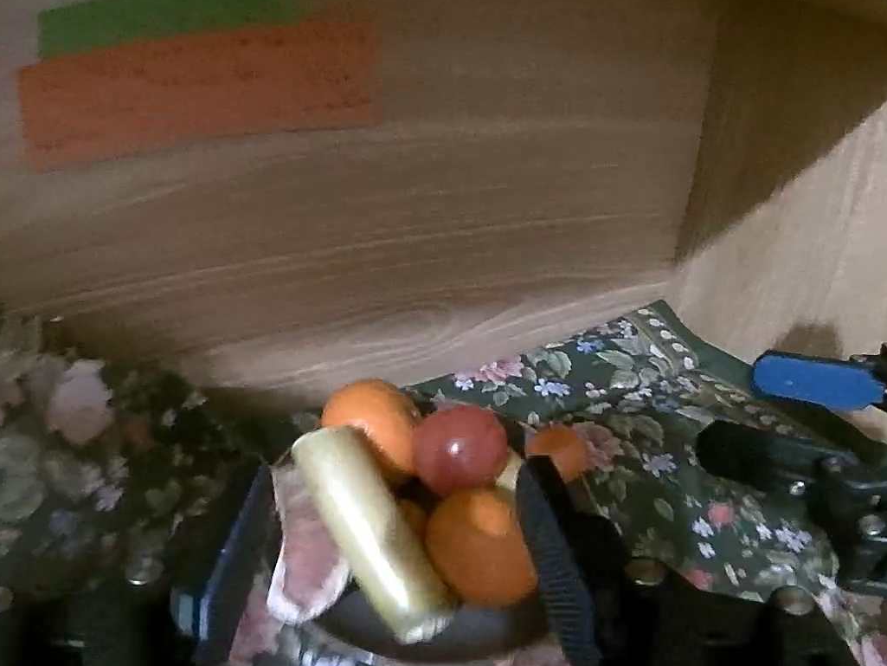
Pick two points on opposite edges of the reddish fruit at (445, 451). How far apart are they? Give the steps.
Real size ~ 5.0 cm
Edges: (412, 460), (507, 436)
Size in the image = sqrt((507 - 412)**2 + (460 - 436)**2) = 98 px
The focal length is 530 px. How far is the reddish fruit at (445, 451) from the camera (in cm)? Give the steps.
Distance from the camera = focal length * real size / size in the image = 530 * 5.0 / 98 = 27.0 cm
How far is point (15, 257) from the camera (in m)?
0.25
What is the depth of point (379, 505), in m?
0.24
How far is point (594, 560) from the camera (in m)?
0.07
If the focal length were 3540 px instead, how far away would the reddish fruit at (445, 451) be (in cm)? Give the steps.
Distance from the camera = focal length * real size / size in the image = 3540 * 5.0 / 98 = 180.6 cm
